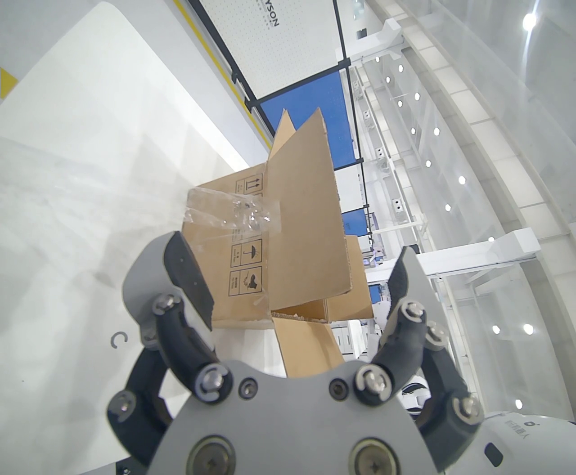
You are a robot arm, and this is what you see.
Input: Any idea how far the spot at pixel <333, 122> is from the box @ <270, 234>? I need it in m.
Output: 2.846 metres
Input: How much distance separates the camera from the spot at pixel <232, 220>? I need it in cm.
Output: 31.1 centimetres
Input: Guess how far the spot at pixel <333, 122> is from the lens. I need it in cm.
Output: 267.6 centimetres
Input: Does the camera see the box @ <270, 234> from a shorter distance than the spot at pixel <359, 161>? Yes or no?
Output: Yes
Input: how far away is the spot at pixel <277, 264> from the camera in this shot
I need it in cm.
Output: 25.2 centimetres
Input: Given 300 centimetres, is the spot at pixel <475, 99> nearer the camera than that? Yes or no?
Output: No
